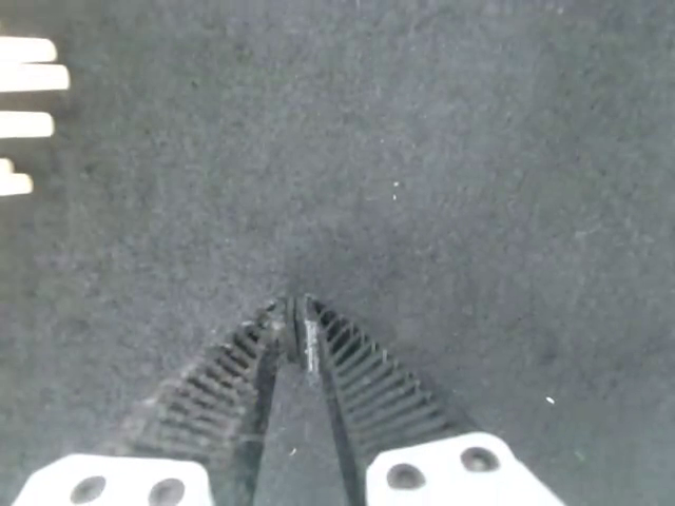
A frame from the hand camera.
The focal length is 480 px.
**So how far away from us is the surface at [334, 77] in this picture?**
about 11.4 cm

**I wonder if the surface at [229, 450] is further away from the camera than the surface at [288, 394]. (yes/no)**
no

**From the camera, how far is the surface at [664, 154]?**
about 12.7 cm

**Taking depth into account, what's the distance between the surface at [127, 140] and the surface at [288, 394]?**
about 7.6 cm

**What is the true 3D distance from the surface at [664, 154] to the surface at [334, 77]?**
about 9.0 cm

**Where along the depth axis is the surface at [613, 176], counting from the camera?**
about 12.7 cm

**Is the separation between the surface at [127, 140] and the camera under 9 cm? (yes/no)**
no

